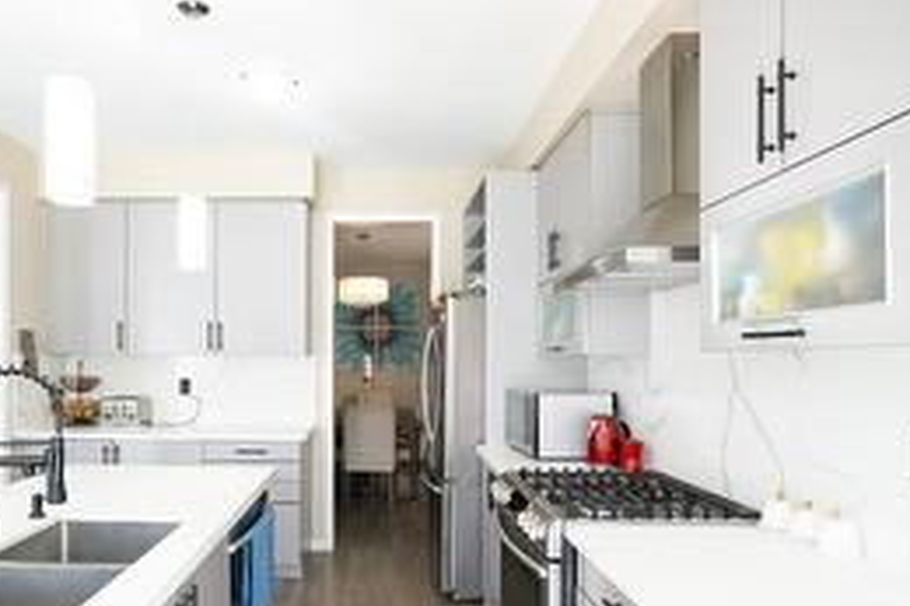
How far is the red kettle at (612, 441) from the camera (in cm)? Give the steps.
Edges: (612, 414), (612, 467)
Real span: about 21.8 cm
Span in pixels = 467 - 414 = 53 px
Focal length: about 670 px
Distance = focal length * real span / span in pixels = 670 * 21.8 / 53 = 275.6 cm
